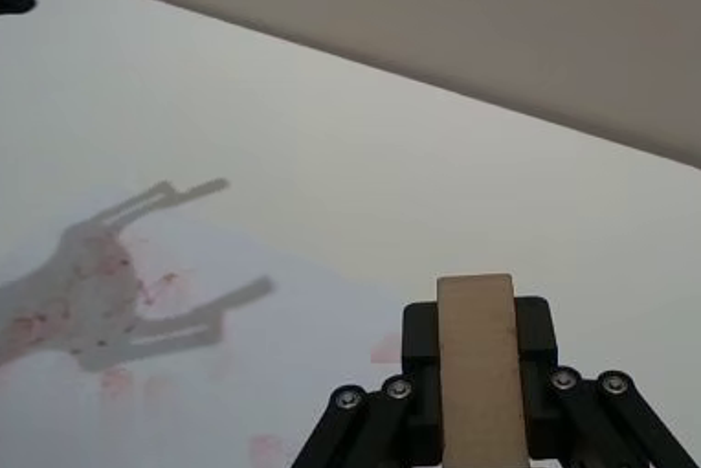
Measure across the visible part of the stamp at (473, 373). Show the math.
Physical size ≈ 1.7 cm
Endpoints: (440, 375), (521, 371)
Apparent size = √((521 − 440)² + (375 − 371)²) = 81 px
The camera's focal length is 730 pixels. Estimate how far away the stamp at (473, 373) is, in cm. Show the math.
Depth = focal length × physical size ÷ apparent size = 730 × 1.7 ÷ 81 = 15.3 cm
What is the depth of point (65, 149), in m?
0.433
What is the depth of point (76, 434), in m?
0.289
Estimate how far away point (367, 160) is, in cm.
40.7
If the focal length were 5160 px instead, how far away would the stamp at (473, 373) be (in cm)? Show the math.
Depth = focal length × physical size ÷ apparent size = 5160 × 1.7 ÷ 81 = 108.3 cm
